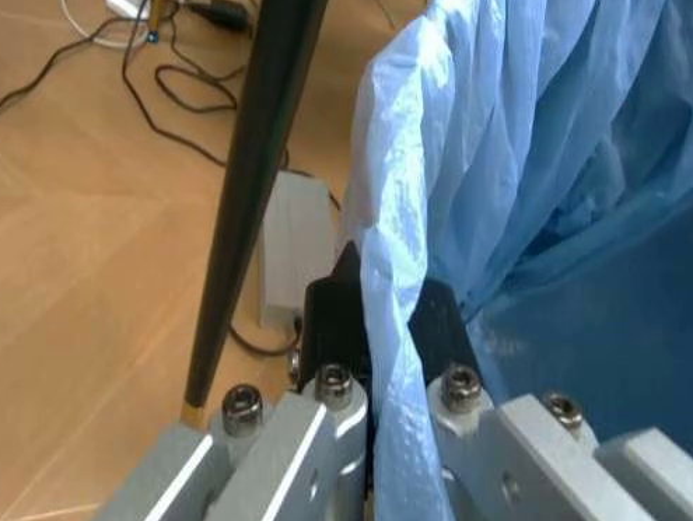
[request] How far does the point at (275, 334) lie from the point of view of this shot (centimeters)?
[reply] 71.6 centimetres
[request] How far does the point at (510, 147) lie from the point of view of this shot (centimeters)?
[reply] 16.0 centimetres
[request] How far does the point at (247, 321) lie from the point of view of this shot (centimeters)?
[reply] 71.2 centimetres
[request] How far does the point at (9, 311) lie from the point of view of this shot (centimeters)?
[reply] 59.2 centimetres
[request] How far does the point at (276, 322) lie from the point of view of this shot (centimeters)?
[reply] 72.6 centimetres
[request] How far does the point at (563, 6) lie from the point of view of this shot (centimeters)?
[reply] 15.0 centimetres
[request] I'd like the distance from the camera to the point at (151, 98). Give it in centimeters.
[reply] 91.1 centimetres
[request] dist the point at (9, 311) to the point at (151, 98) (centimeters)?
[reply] 44.0 centimetres
